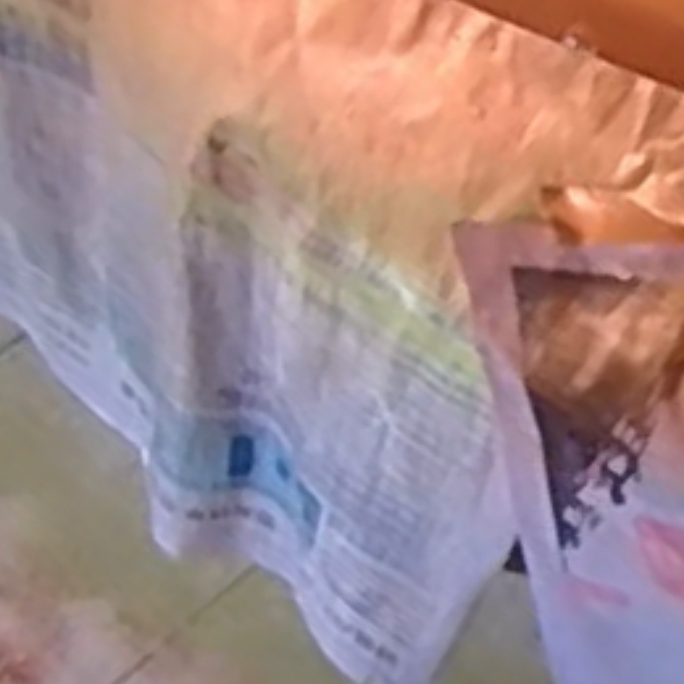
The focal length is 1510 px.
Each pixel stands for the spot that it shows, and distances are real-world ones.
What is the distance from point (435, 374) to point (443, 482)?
0.06 metres

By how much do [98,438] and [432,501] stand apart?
2.130ft

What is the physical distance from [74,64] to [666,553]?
1.040ft

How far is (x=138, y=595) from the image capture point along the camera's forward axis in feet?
3.72

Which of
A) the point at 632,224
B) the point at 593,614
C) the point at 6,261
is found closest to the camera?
the point at 632,224

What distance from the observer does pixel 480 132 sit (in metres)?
0.49

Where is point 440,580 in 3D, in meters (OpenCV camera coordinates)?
(0.041, 0.100, 0.642)

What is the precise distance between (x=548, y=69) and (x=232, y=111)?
0.401ft

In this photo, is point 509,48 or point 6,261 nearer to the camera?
point 509,48

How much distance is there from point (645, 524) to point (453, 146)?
149mm

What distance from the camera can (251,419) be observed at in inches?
26.86

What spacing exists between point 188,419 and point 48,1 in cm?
19.5

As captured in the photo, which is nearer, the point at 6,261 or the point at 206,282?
the point at 206,282

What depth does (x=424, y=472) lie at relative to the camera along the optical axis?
59.9 cm

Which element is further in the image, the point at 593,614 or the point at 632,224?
the point at 593,614

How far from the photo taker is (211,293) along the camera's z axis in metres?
0.62

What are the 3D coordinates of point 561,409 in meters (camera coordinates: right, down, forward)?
(0.073, 0.023, 0.519)

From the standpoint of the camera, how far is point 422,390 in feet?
1.86

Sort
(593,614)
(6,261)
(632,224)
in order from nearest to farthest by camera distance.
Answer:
(632,224)
(593,614)
(6,261)

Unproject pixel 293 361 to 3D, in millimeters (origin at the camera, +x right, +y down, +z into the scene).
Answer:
(-20, 8, 616)

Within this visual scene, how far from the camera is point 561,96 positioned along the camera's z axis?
1.521ft

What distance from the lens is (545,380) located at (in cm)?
51.7

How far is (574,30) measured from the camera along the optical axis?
38.4 cm
